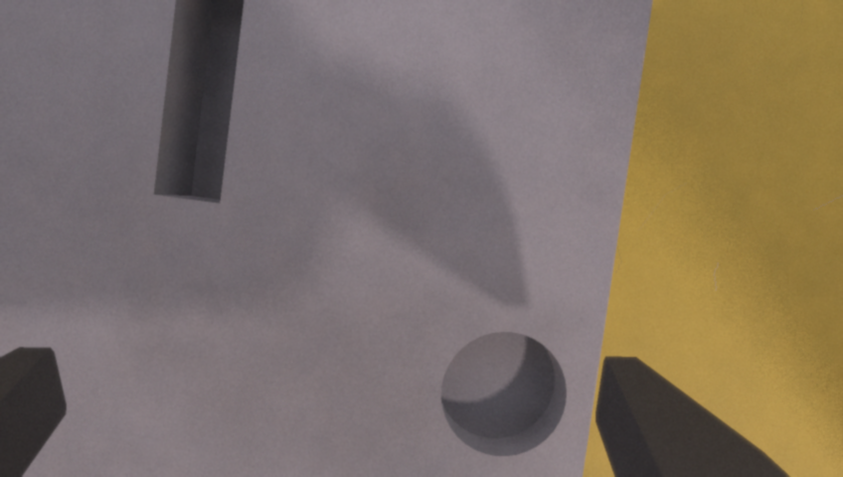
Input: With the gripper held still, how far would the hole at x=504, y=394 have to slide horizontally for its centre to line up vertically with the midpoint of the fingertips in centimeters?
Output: 3.7
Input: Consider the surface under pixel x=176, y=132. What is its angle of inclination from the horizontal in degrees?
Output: 90
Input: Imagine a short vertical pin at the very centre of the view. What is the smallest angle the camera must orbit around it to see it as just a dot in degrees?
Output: 4
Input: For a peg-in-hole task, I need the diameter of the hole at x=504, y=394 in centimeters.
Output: 2.8
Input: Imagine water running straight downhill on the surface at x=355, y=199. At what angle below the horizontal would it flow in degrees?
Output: 0
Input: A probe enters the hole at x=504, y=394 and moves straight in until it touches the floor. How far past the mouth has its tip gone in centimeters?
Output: 1.2
